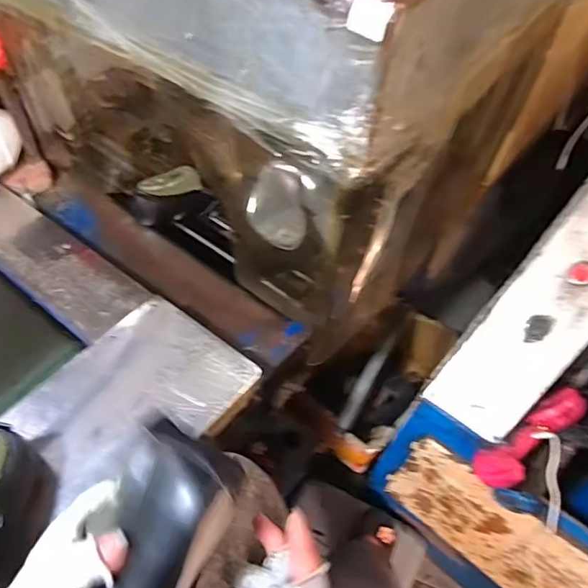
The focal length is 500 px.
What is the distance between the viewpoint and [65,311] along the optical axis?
2.493ft

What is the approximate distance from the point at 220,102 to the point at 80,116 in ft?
1.40

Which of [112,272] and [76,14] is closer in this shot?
[76,14]

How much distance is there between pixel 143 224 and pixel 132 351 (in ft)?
1.25

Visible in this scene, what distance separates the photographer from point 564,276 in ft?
2.65

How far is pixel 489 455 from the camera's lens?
75.6 centimetres

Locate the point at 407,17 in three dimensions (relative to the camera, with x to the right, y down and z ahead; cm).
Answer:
(8.3, -21.3, 46.3)

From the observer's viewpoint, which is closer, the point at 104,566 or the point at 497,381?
the point at 104,566

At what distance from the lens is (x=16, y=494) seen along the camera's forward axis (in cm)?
51.8

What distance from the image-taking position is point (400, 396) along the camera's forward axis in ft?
4.04

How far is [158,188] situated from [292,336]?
38.1 centimetres

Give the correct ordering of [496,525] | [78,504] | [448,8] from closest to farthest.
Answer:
[78,504], [448,8], [496,525]

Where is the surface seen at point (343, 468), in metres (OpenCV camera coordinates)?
(0.121, 0.447, 1.239)

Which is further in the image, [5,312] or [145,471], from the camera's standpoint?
[5,312]

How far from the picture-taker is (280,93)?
564 millimetres

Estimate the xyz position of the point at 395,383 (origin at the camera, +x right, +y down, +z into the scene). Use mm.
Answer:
(234, 226, 1233)

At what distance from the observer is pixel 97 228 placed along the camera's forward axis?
38.65 inches

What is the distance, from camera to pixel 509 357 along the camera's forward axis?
0.82 meters

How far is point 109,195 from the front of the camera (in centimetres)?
102.3

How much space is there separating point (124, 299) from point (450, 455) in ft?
2.02

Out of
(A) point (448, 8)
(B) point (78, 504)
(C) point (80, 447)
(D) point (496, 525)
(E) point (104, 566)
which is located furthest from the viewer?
(D) point (496, 525)

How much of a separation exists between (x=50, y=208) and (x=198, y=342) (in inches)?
20.31

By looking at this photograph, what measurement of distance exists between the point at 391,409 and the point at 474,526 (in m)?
0.32
